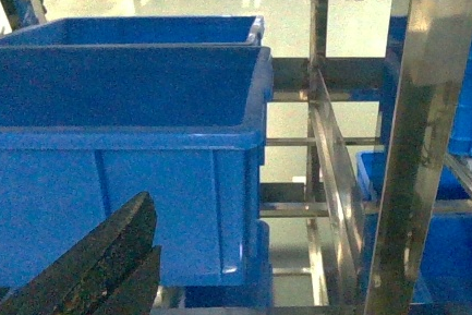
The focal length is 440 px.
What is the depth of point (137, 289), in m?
0.088
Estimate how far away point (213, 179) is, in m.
0.383
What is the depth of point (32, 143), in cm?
35.7
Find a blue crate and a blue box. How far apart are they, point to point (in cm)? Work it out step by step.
Blue crate: at (124, 144), depth ≈ 36.1 cm
Blue box: at (120, 29), depth ≈ 99.9 cm
Gap in the image plane ≈ 33.1 cm
Depth gap = 99.9 − 36.1 = 63.8 cm
Distance = √(gap in the image plane² + depth gap²) = √(33.1² + 63.8²) = 71.9 cm
